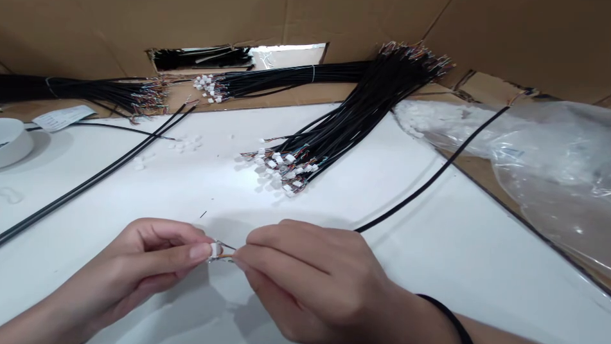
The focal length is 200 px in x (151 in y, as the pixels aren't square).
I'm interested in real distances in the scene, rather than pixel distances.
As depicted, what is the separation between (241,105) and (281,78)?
128mm

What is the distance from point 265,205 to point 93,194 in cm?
22.5

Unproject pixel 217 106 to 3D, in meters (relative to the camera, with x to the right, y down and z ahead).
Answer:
(-0.171, -0.171, 0.355)

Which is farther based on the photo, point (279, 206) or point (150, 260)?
point (279, 206)

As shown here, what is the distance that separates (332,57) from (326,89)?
0.132m

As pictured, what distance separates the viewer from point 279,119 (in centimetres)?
36.4

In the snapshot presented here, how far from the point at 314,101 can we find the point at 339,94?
0.071 m

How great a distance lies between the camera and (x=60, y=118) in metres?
0.254

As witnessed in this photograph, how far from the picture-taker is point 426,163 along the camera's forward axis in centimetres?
35.6

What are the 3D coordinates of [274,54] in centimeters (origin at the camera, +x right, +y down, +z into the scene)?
(-8.6, -46.1, 54.7)

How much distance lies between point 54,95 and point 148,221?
46.3 cm

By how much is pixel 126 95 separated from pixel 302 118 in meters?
0.337

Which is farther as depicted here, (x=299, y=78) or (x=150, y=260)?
(x=299, y=78)

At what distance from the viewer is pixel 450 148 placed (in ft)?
1.161

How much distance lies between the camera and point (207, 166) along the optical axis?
0.274 meters

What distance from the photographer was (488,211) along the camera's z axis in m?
0.322

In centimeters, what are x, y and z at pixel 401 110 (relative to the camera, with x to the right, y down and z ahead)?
(17.4, -15.4, 42.0)

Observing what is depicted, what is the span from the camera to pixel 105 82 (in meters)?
0.281

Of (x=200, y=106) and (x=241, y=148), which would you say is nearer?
(x=241, y=148)

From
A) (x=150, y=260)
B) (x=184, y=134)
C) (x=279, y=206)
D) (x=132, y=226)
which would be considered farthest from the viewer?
(x=184, y=134)

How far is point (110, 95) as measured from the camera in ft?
0.941

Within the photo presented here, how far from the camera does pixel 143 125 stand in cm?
29.2

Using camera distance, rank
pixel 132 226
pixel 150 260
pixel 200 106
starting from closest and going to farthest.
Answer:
pixel 150 260
pixel 132 226
pixel 200 106
